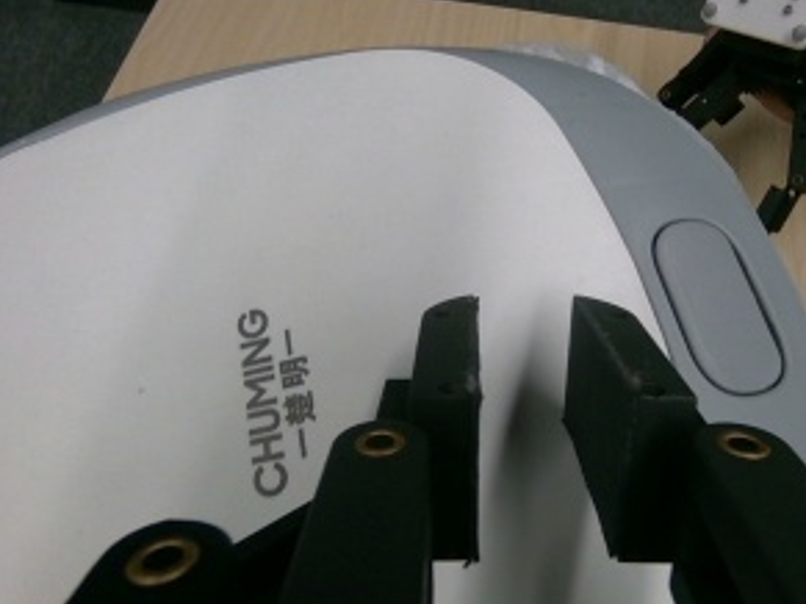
Q1. Relative position in the image: is the oval grey push button right or left of the white lid?
A1. Right

Q2. To drag the printed word CHUMING across to the oval grey push button, does it go up or down in the image?
A2. Up

Q3. Which horizontal direction in the frame leads the printed word CHUMING to the oval grey push button?
A3. Right

Q4. Say whether the printed word CHUMING appears up or down from the white lid in the image.
A4. Down

